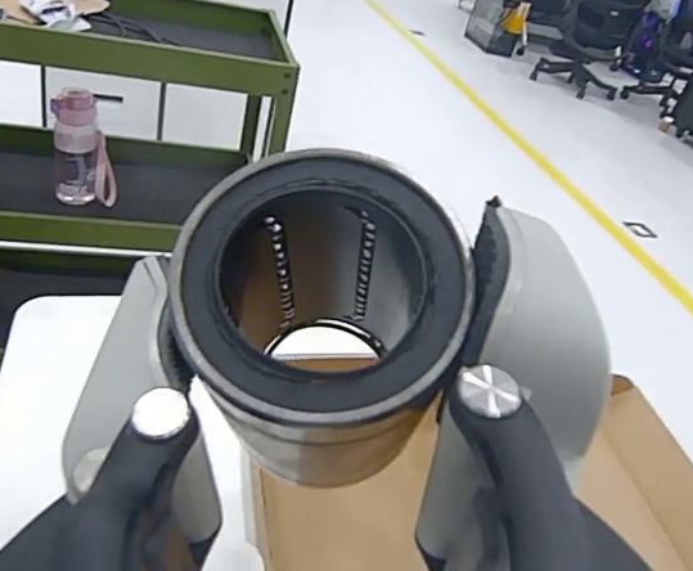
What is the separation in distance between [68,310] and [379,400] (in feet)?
2.155

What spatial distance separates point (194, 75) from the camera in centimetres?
89.2

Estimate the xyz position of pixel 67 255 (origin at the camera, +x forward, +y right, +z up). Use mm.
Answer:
(1404, -647, 72)

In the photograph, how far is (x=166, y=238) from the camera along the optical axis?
107.1cm

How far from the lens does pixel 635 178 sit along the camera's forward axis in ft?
9.093

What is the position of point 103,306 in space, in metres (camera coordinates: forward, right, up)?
(0.692, -0.276, -0.022)

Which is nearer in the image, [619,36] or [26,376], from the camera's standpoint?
[26,376]

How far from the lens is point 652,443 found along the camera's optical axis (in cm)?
65.1

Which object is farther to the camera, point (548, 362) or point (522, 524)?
point (548, 362)

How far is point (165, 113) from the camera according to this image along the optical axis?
6.160 feet

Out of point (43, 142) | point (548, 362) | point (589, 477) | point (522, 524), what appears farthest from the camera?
point (43, 142)

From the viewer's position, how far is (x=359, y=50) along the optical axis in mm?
3394

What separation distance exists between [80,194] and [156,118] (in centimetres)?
83.7

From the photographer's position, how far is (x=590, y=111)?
3445 mm

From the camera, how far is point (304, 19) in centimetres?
361.2

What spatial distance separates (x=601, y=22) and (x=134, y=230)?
3671mm

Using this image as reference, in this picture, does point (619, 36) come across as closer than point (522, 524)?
No

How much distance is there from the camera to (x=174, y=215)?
3.805ft

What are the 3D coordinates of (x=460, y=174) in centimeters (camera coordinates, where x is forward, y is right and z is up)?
(244.7, 44.5, 45.2)

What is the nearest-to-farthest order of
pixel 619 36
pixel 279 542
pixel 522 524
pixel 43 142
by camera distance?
1. pixel 522 524
2. pixel 279 542
3. pixel 43 142
4. pixel 619 36

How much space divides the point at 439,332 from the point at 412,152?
2.483 metres

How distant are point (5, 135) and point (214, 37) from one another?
0.481m

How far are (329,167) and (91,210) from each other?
112.5cm
